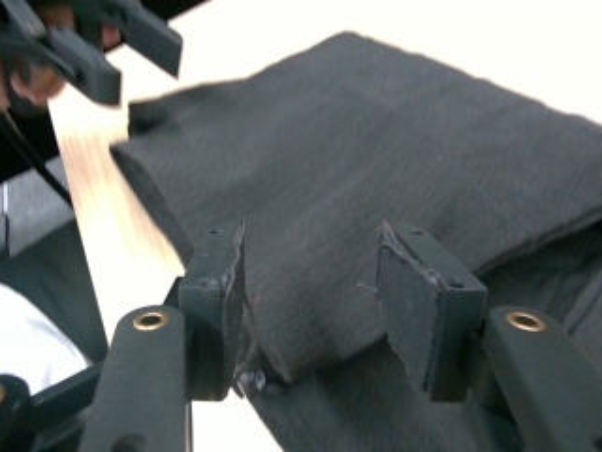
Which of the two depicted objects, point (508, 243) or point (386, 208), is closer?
point (508, 243)

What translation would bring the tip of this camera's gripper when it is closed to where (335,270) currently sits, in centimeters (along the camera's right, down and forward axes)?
(1.4, 1.4, 7.8)

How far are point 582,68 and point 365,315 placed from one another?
0.240 meters

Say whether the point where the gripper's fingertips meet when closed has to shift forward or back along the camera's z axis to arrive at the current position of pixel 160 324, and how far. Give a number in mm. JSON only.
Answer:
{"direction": "back", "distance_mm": 46}

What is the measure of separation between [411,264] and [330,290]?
0.104 metres

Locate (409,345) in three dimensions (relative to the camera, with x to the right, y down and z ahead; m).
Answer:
(0.022, 0.024, 0.085)

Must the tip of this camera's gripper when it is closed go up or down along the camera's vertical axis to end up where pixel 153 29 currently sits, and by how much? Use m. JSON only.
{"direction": "up", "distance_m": 0.125}

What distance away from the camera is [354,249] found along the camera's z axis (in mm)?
196

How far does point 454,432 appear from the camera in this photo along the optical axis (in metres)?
0.166

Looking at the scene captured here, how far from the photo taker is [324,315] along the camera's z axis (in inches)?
7.09

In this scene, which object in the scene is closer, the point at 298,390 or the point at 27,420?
the point at 27,420

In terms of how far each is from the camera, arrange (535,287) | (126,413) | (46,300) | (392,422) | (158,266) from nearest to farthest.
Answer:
(126,413)
(392,422)
(535,287)
(158,266)
(46,300)

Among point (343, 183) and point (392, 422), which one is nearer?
point (392, 422)

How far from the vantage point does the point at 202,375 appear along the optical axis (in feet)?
0.244

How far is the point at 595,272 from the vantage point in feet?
0.629

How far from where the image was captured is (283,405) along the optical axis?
6.98 inches

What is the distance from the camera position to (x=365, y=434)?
0.169m

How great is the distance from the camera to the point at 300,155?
24.4 centimetres

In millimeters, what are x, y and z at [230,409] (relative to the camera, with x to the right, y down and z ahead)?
(-33, 86, 190)

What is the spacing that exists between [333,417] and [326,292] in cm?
5.2

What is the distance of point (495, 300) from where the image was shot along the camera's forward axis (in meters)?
0.195

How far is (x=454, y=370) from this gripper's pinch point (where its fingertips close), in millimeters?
50

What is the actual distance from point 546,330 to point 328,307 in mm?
120

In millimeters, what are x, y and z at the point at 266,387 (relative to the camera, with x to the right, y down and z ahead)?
(-16, 71, 181)

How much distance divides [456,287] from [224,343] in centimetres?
4.2

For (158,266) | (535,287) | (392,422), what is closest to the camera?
(392,422)
